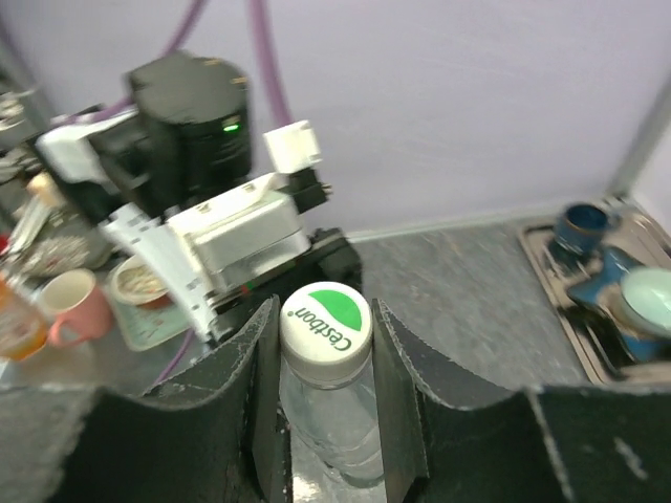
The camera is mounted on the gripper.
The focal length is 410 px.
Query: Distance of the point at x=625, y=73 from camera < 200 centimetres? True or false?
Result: true
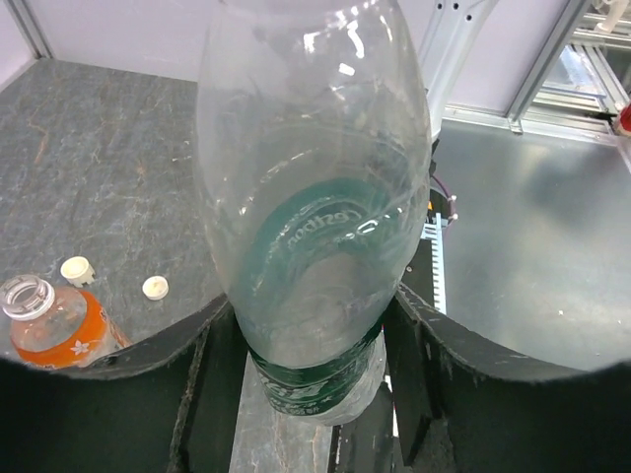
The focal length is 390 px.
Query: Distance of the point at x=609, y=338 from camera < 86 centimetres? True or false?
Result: true
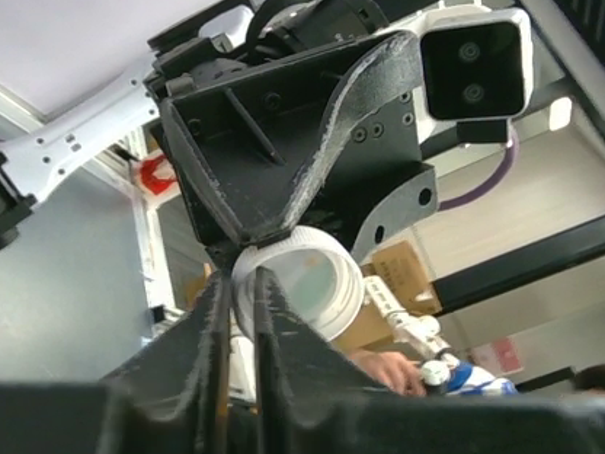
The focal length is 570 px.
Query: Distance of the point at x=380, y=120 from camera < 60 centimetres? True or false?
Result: true
